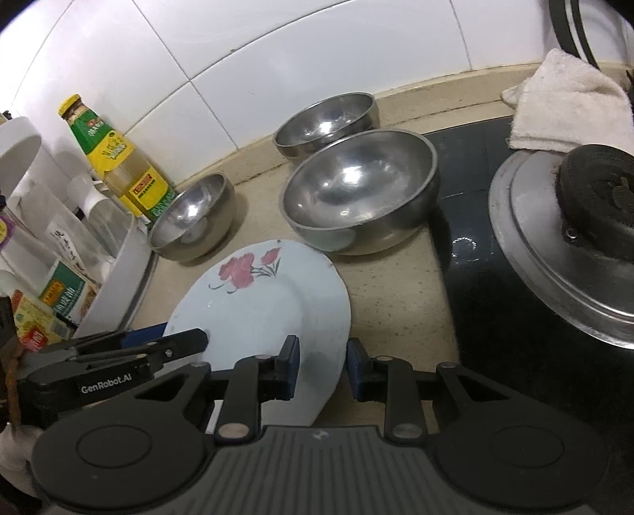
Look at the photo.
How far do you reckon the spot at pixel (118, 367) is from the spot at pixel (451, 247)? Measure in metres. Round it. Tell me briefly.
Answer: Around 0.22 metres.
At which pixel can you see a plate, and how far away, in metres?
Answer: (260, 300), 0.20 metres
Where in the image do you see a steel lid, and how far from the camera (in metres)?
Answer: (563, 253), 0.13 metres
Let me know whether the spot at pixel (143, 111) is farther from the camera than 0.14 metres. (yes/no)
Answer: yes
